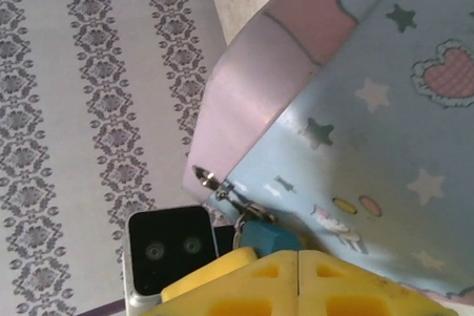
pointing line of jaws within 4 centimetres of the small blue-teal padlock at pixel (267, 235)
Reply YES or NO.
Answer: YES
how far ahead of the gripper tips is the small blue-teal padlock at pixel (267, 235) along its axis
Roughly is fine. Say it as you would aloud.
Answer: three centimetres
